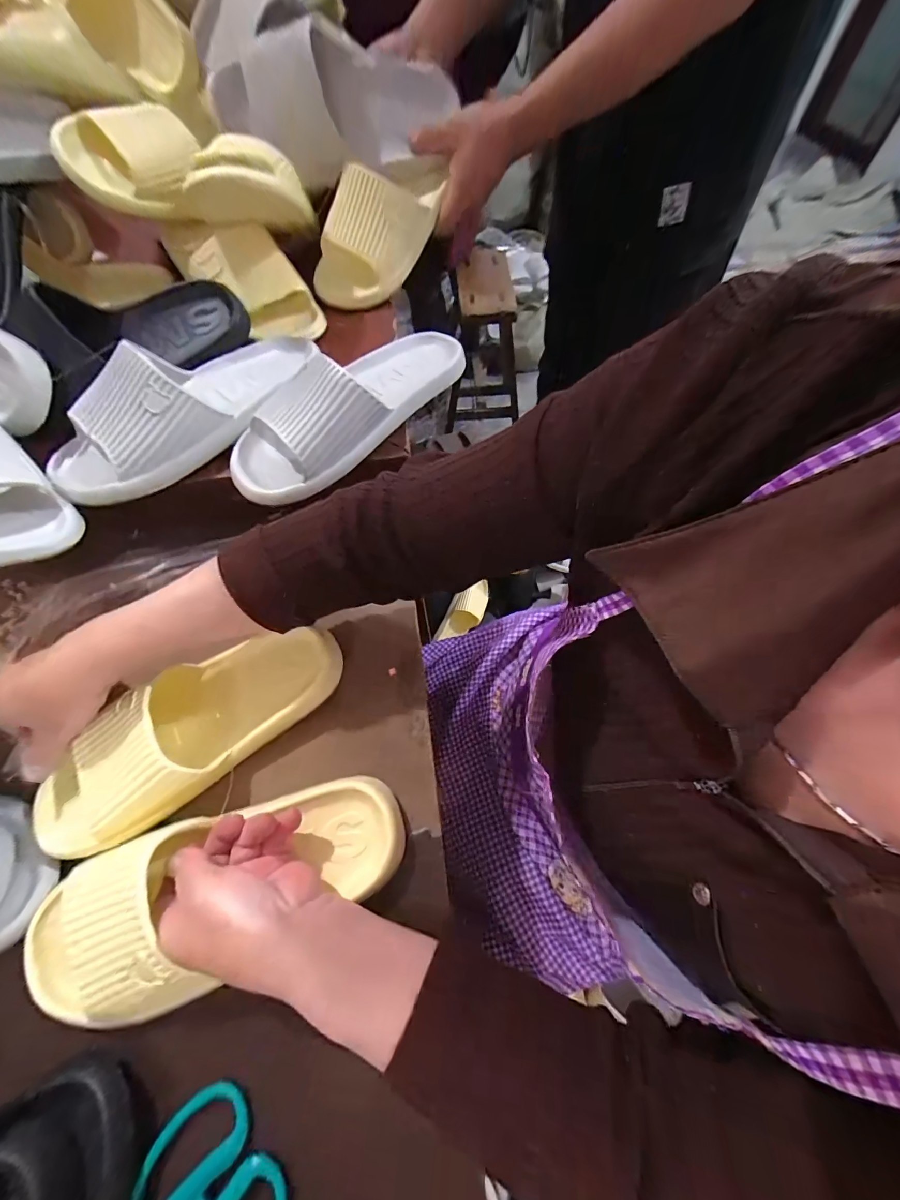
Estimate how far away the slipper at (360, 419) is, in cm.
39.9
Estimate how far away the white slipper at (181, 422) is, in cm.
40.0
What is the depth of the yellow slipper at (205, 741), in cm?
33.0
